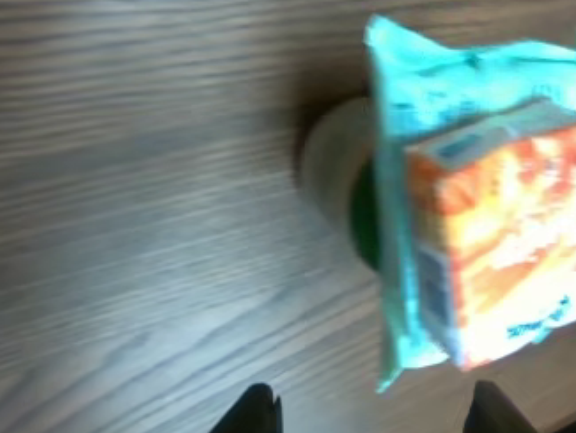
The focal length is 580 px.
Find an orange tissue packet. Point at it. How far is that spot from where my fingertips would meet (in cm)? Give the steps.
Where the fingertips would meet: pixel (357, 412), depth ≈ 9.5 cm
Orange tissue packet: pixel (505, 173), depth ≈ 15.6 cm
Ahead = object depth − fingertip depth = 15.6 − 9.5 = 6.1 cm
Right of the fingertips ≈ 4.0 cm
Down from the fingertips ≈ -4.3 cm
Total distance = √(ahead² + right² + down²) = √(6.1² + 4.0² + (-4.3)²) = 8.5 cm
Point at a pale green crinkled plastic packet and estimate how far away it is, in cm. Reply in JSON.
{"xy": [442, 86], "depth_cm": 16.7}
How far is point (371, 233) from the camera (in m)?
0.214
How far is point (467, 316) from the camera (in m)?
0.170
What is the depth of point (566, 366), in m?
0.420
